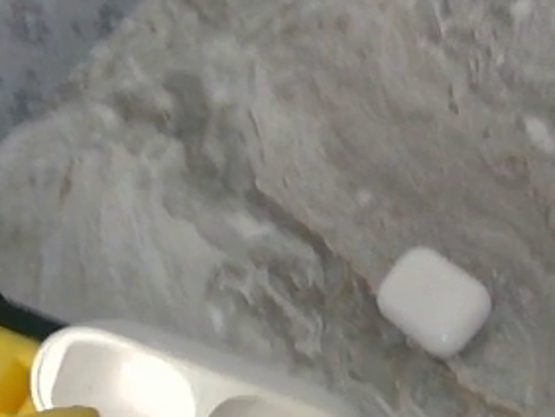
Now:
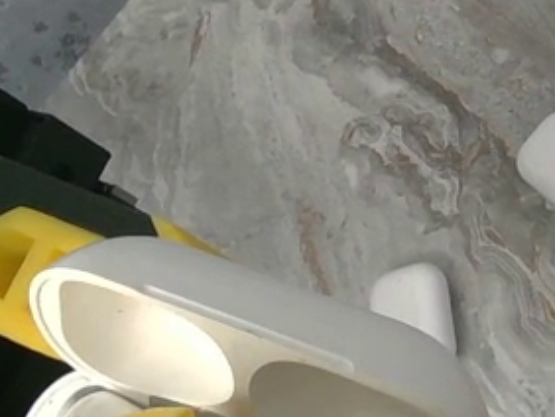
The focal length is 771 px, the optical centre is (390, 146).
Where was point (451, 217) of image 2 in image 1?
[314, 357]
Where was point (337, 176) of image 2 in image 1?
[202, 320]
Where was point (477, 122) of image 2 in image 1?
[340, 262]
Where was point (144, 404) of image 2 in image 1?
moved
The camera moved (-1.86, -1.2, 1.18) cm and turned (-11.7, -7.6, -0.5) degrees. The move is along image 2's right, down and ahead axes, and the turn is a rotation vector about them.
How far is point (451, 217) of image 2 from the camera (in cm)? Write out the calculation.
Same point in image 1: (314, 357)
Lens distortion: small
With the camera's turn undone = (314, 357) rotated by (11.7, 7.6, 0.5) degrees = (417, 194)
Disparity in x = 417 - 451 = -34 px
Pixels from centre = 417 - 390 = 27 px
Depth = (focal length * move right - pixels from centre * move ahead) / disparity = (771 * (-1.86) - 27 * 1.18) / (-34) = (-1434.06 - 31.86) / (-34) = -1465.92 / (-34) = 43.1 cm
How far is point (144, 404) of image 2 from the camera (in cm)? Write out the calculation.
Same point in image 1: it moved, so can't triangulate
Depth by eye ≈ 10.7 cm
